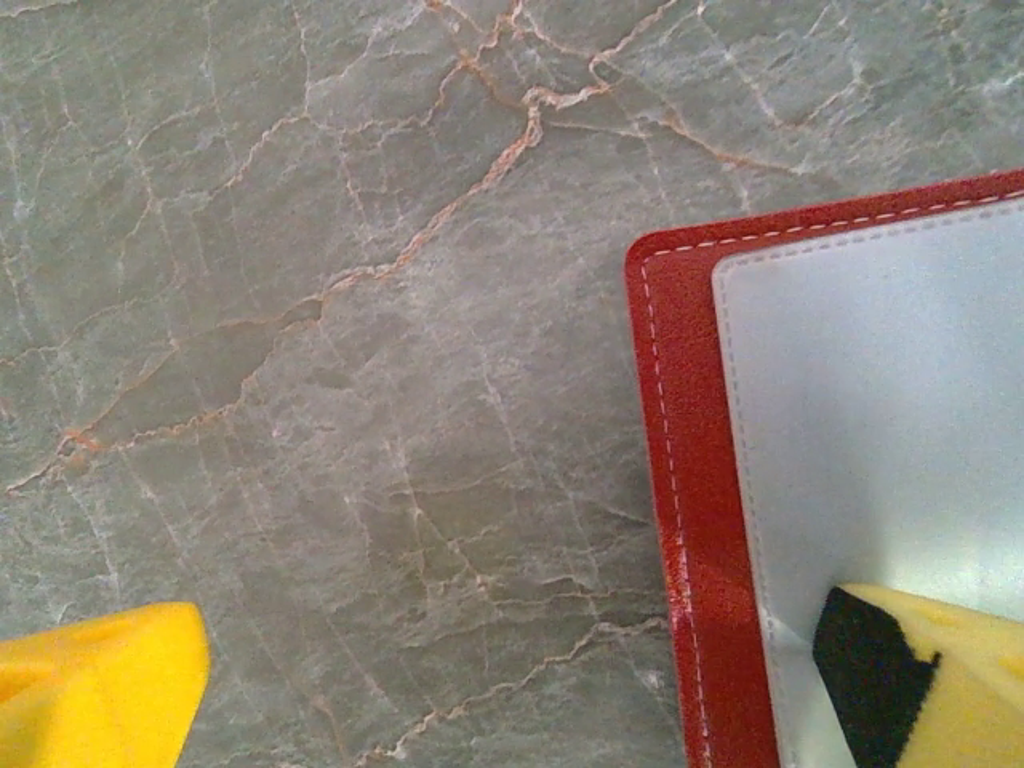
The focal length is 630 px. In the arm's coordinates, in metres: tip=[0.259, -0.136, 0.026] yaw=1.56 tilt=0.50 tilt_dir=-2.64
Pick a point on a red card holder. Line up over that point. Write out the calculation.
Red card holder: at (712, 607)
Where the gripper would land: (540, 580)
Offset right in the picture ≈ 0.029 m
Offset up in the picture ≈ -0.002 m
Picture right, in the arm's axes = (cos(yaw), sin(yaw)) = (cos(1.56), sin(1.56)) = (0.011, 1.000)
Picture up, in the arm's axes = (-sin(yaw), cos(yaw)) = (-1.000, 0.011)
Move = offset right × picture right + offset up × picture up = 0.029 × (0.011, 1.000) + (-0.002) × (-1.000, 0.011) = (0.002, 0.029) m
Target = tip + move = (0.259, -0.136) + (0.002, 0.029) = (0.261, -0.107) m
Distance to move = √(0.002² + 0.029²) = 0.029 m
Lined up before the move (within 0.02 m)? 0.029 ≥ 0.02, so no
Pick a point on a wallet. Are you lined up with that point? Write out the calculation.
Wallet: at (829, 351)
Where the gripper would land: (540, 580)
Offset right in the picture ≈ 0.047 m
Offset up in the picture ≈ 0.040 m
Picture right, in the arm's axes = (cos(yaw), sin(yaw)) = (cos(1.56), sin(1.56)) = (0.011, 1.000)
Picture up, in the arm's axes = (-sin(yaw), cos(yaw)) = (-1.000, 0.011)
Move = offset right × picture right + offset up × picture up = 0.047 × (0.011, 1.000) + 0.040 × (-1.000, 0.011) = (-0.039, 0.047) m
Target = tip + move = (0.259, -0.136) + (-0.039, 0.047) = (0.220, -0.089) m
Distance to move = √((-0.039)² + 0.047²) = 0.061 m
Lined up (within 0.02 m)? 0.061 ≥ 0.02, so no
